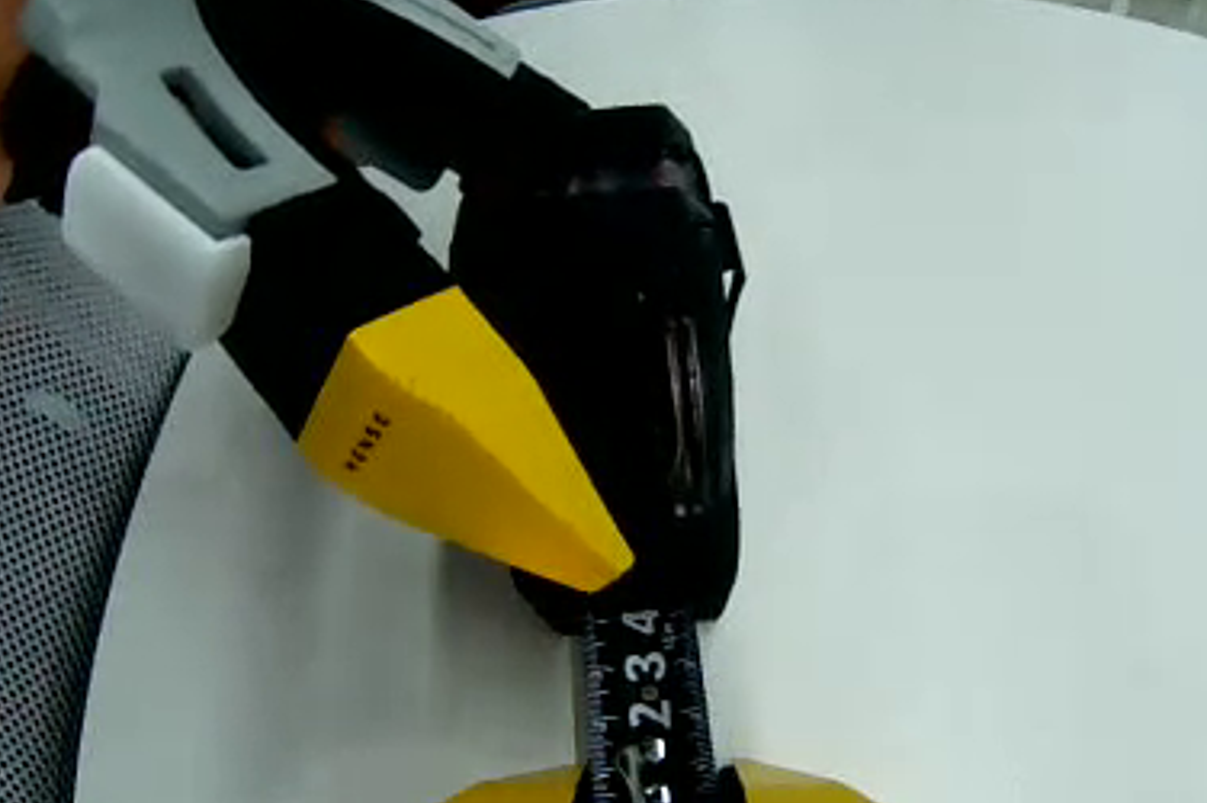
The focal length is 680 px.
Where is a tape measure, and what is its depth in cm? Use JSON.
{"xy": [653, 766], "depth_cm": 10.9}
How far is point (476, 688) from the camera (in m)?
0.139
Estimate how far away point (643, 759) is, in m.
0.109
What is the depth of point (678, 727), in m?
0.113
